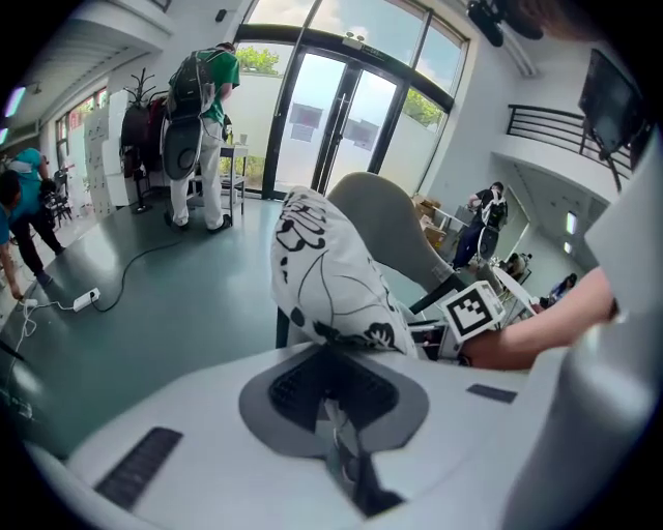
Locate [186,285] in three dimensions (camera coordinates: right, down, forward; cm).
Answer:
(-87.6, 12.4, 76.4)

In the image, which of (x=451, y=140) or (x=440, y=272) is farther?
(x=451, y=140)

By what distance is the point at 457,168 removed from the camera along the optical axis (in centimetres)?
200.5

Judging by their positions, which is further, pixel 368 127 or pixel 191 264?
pixel 368 127

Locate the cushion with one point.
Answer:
[333, 268]

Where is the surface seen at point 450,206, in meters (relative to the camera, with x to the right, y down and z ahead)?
(2.296, -1.119, 2.440)

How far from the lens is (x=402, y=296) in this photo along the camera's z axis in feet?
4.256

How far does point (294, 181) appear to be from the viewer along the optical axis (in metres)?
2.238

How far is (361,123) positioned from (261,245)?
7.356 feet

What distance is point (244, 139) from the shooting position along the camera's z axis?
1.192 metres

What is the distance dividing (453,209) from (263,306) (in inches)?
137.45

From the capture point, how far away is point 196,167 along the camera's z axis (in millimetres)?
1097

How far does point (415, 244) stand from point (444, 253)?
2.908 meters

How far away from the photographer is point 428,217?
209.8cm

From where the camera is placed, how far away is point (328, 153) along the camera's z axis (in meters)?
2.034

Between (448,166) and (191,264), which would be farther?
(448,166)

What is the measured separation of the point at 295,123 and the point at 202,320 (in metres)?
2.508

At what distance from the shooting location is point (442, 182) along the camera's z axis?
7.104ft
